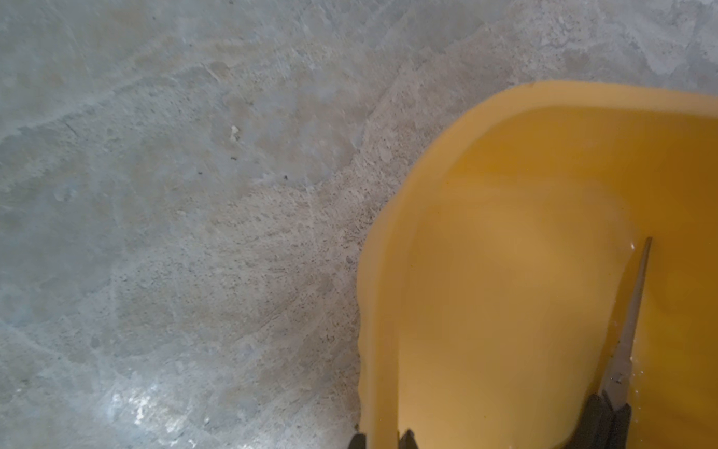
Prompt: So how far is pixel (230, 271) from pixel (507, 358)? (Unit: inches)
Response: The real-world distance between pixel (230, 271) and pixel (507, 358) is approximately 4.6 inches.

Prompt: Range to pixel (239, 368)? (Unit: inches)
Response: From the lens, pixel (239, 368) is about 5.0 inches away.

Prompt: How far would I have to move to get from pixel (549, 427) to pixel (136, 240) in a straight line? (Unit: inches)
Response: The distance separating pixel (549, 427) and pixel (136, 240) is roughly 7.1 inches.

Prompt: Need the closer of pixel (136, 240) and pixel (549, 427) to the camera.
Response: Comparing pixel (136, 240) and pixel (549, 427), the smaller distance from the camera belongs to pixel (136, 240).

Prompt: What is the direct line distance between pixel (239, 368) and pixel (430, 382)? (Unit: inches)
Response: Pixel (239, 368) and pixel (430, 382) are 2.9 inches apart.

